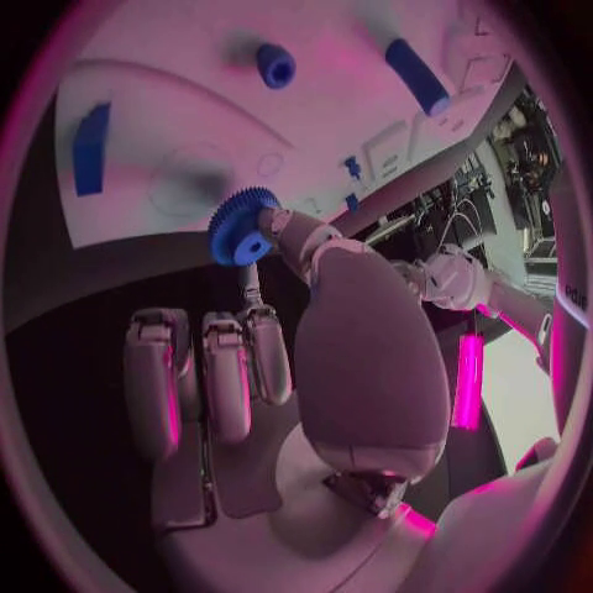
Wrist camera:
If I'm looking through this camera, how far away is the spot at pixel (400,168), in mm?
221 mm.
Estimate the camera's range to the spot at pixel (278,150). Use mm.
115 mm.
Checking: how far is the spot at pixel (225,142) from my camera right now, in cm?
8.6 cm.
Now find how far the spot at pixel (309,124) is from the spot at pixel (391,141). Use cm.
12.1 cm.
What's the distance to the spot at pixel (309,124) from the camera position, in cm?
10.1 cm.
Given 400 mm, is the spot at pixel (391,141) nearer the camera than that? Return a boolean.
True
